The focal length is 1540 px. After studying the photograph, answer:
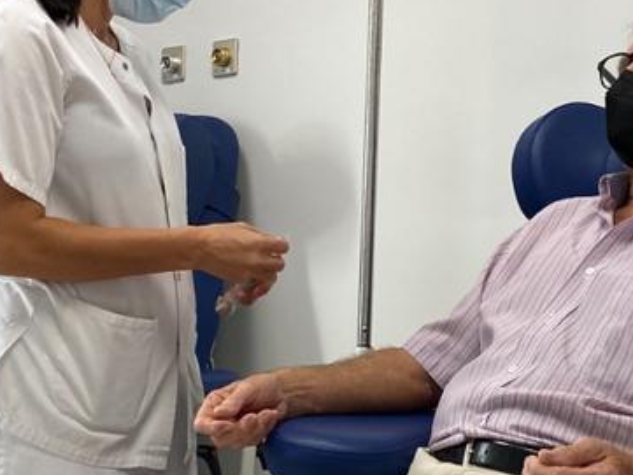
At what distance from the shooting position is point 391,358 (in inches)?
84.5

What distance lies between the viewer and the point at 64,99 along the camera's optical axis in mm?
2161

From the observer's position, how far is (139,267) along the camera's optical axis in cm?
208

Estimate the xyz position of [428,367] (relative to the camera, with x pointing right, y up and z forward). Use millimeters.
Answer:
(158, -182, 2153)

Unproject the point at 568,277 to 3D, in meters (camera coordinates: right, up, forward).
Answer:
(0.34, -0.05, 2.07)

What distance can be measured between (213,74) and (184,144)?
0.93 feet

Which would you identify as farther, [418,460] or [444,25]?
[444,25]

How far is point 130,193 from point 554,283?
0.62 m

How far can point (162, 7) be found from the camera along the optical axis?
2279 mm

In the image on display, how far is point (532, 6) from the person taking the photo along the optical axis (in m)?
2.72

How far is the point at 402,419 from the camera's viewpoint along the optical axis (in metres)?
2.05

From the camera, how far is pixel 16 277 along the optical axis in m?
2.10

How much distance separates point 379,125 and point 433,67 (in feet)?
0.54

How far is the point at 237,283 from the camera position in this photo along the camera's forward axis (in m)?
2.16

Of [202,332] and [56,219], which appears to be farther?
[202,332]

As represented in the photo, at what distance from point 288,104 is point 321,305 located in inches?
17.3

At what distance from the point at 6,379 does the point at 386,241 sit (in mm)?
1064

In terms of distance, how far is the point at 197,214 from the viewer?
3185mm

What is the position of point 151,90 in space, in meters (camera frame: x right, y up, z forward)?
(-0.25, 0.22, 2.37)

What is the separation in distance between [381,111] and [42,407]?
1.16 meters

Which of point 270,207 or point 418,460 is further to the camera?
point 270,207
